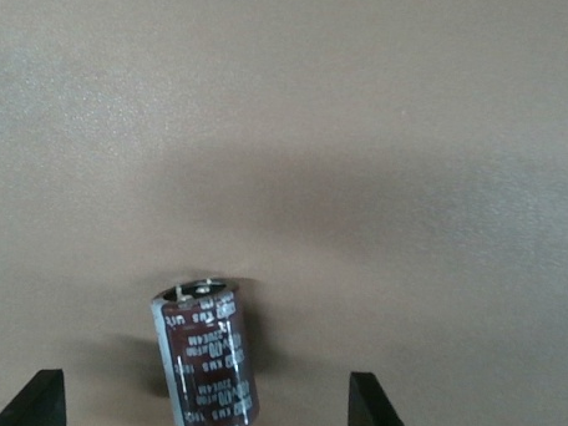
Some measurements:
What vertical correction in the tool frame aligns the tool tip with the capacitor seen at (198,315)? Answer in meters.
Go 0.032 metres up.

